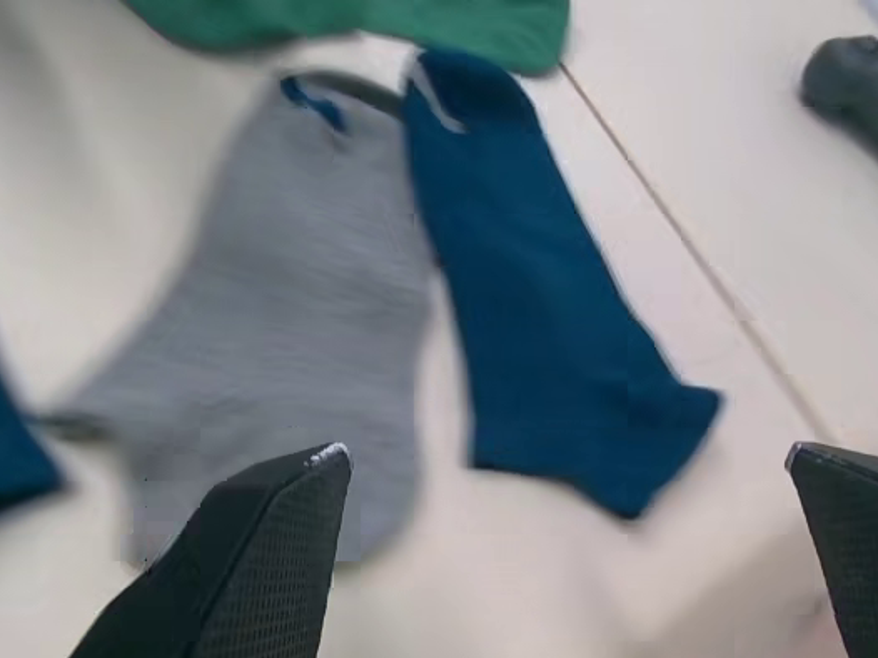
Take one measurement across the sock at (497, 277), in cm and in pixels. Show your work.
Actual size: about 16.7 cm
Edges: (407, 137), (646, 507)
Size in pixels = sqrt((646 - 407)^2 + (507 - 137)^2) = 440 px
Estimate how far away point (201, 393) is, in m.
0.174
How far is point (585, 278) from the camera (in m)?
0.261
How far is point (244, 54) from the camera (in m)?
0.258
